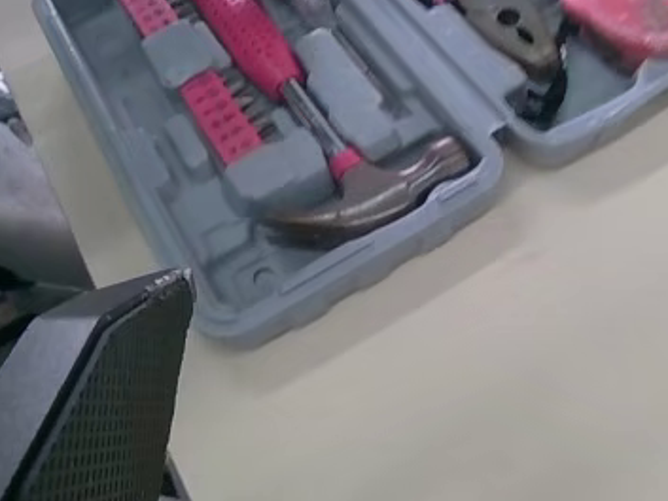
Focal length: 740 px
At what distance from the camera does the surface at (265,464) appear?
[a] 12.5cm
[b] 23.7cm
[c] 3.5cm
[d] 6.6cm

b

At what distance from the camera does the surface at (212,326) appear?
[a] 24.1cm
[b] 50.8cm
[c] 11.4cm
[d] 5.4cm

a

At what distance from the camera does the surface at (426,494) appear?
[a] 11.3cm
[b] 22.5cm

b

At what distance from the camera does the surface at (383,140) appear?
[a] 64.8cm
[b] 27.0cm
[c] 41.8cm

b

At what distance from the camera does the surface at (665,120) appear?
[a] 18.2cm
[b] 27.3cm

b

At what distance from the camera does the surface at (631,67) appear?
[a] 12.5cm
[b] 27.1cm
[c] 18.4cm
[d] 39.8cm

b

